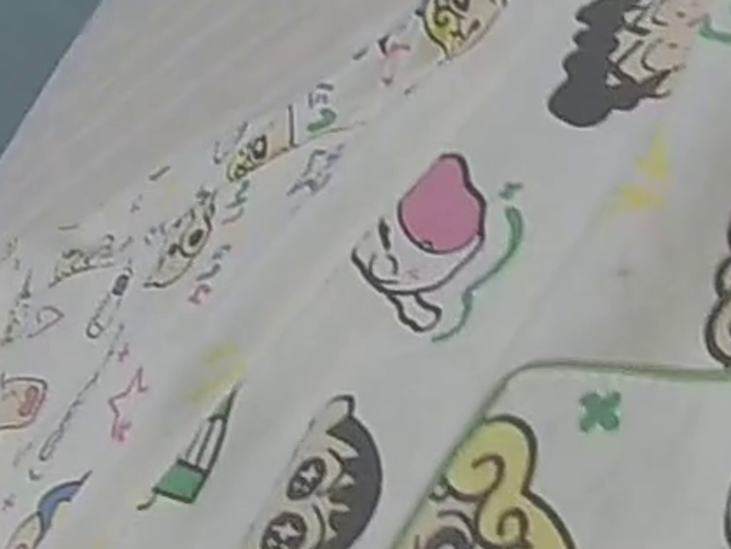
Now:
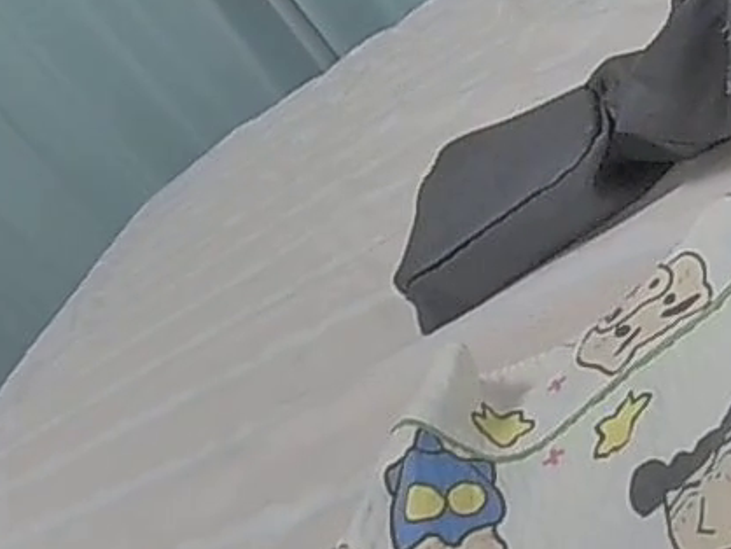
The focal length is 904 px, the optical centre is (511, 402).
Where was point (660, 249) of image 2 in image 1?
out of view
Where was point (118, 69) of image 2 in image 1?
out of view
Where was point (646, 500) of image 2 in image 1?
out of view
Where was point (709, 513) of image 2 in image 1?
out of view
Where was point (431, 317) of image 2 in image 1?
out of view
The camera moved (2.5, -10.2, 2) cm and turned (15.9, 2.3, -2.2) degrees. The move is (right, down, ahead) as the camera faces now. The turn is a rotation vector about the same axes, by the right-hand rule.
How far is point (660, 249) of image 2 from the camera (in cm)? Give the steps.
Match in image 1: out of view, so can't triangulate
Estimated depth ≈ 33.1 cm
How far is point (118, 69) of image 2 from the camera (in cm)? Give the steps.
Match in image 1: out of view, so can't triangulate
Estimated depth ≈ 155.2 cm
